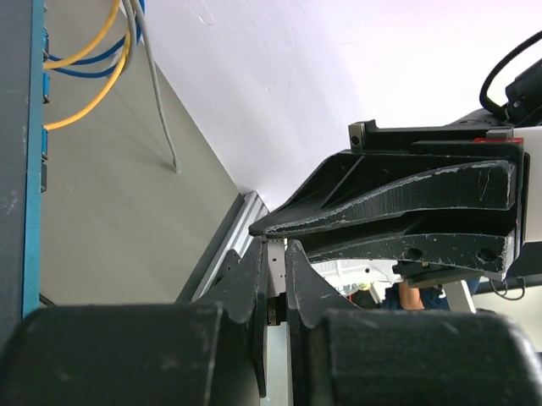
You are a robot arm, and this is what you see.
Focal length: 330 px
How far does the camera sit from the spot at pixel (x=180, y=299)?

~56.1 centimetres.

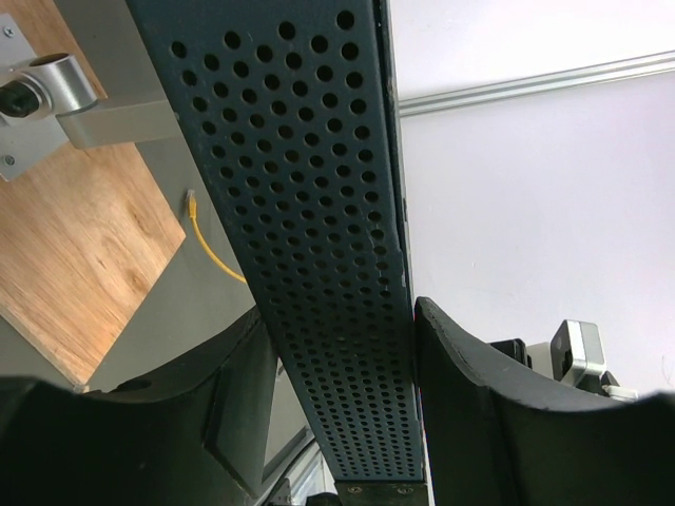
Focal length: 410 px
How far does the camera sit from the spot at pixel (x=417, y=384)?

~13.6 centimetres.

